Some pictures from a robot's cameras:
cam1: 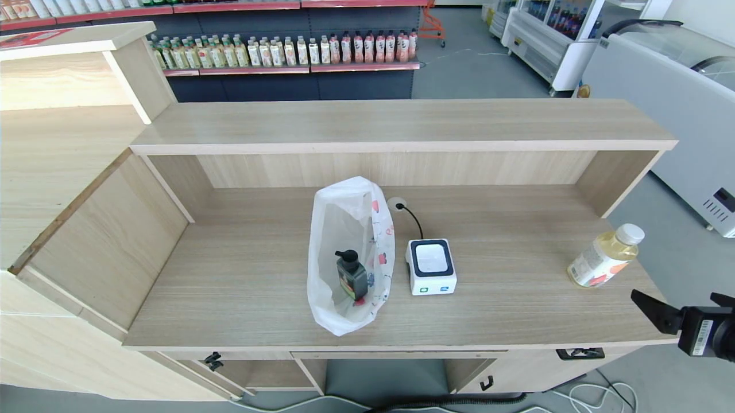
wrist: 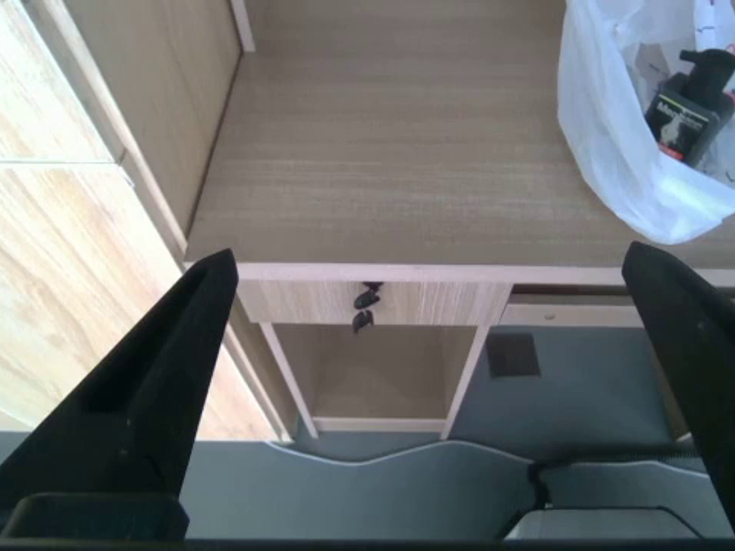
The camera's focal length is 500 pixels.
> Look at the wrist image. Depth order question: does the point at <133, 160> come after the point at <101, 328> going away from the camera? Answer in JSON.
{"answer": false}
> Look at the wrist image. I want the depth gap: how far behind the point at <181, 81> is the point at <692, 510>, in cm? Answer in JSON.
{"answer_cm": 50.7}
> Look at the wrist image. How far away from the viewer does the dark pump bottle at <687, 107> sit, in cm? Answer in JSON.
{"answer_cm": 44.0}
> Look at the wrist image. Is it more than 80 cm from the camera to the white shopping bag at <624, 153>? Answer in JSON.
{"answer": false}
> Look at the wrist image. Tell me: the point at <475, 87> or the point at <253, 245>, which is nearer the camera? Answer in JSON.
{"answer": "point at <253, 245>"}
